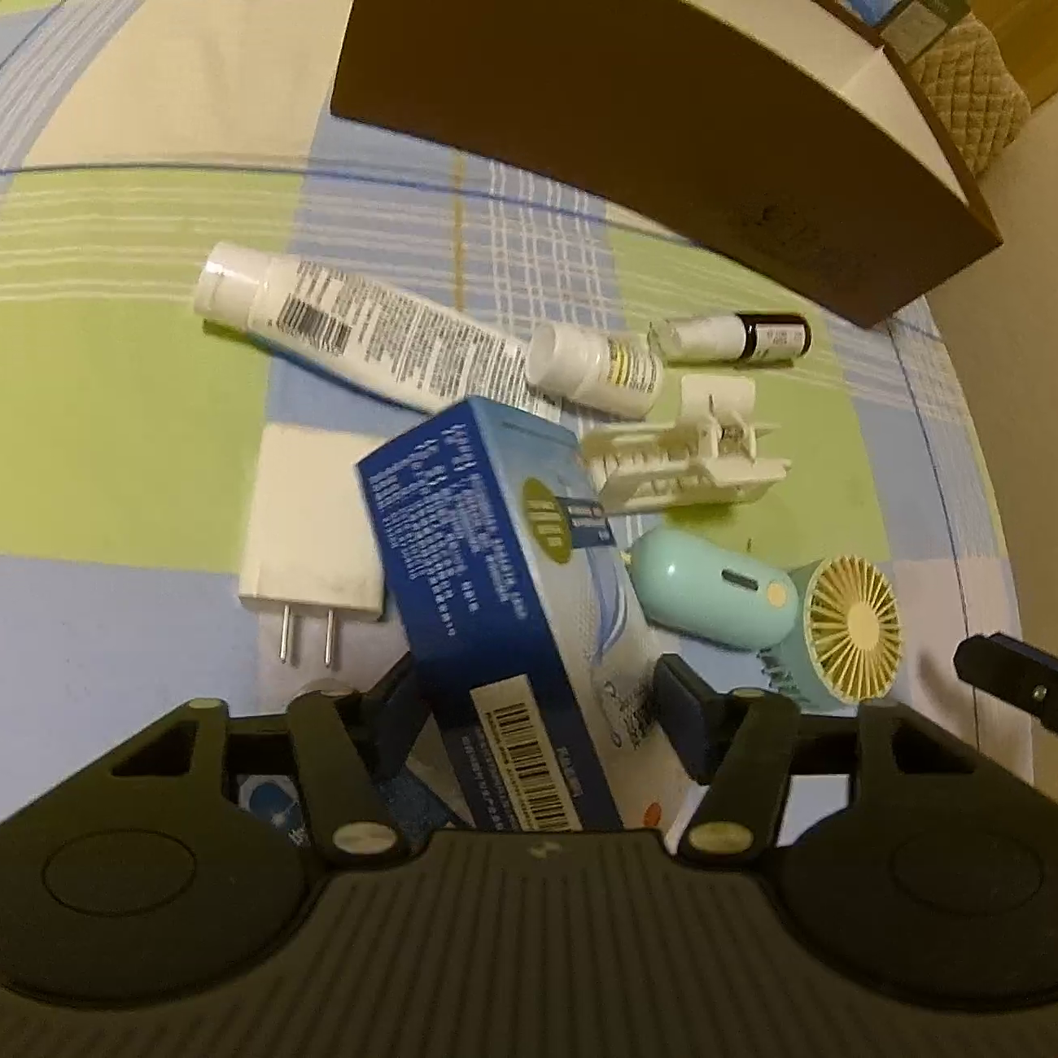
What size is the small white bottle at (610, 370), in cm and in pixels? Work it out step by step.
Physical span ≈ 5.2 cm
Opposite edges: (528, 350), (662, 383)
Span in pixels = √((662 - 528)² + (383 - 350)²) = 138 px
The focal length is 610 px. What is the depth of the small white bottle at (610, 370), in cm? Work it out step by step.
Distance from the camera = focal length · physical span / span in pixels = 610 · 5.2 / 138 = 23.0 cm
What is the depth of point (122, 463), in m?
0.163
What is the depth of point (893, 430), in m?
0.325
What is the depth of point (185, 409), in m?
0.177
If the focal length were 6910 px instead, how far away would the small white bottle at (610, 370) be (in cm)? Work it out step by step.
Distance from the camera = focal length · physical span / span in pixels = 6910 · 5.2 / 138 = 260.4 cm
